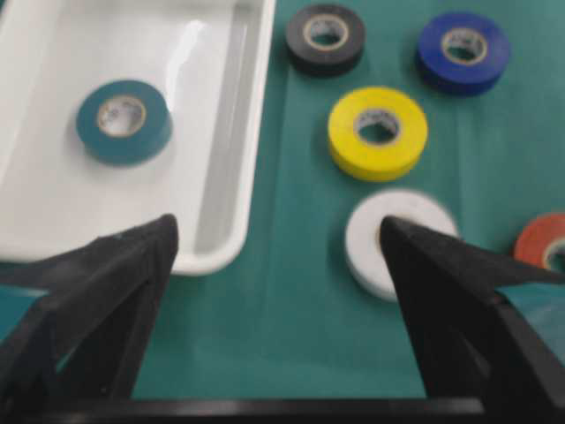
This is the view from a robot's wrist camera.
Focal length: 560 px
Input: Would pixel (151, 351) be more than 6 in from the camera in this shot? Reply YES or NO.
Output: YES.
Input: What's the length of the vector from pixel (429, 193) to pixel (171, 140)? [inches]
Output: Approx. 8.1 in.
Input: Estimate how far from the lens pixel (380, 283) is. [inches]
Output: Approx. 14.7 in.
Input: Depth to pixel (171, 140), please. [inches]
Output: Approx. 17.7 in.
Input: How far does the camera sit from pixel (146, 246)? [inches]
Output: Approx. 5.4 in.
